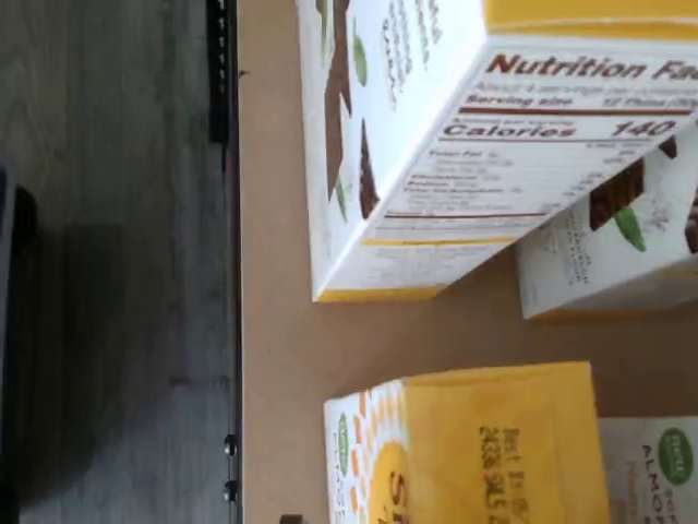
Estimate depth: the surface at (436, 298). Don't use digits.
twenty-eight centimetres
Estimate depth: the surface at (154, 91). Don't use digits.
one hundred four centimetres
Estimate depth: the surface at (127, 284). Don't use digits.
ninety-six centimetres
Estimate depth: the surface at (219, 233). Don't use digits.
one hundred centimetres
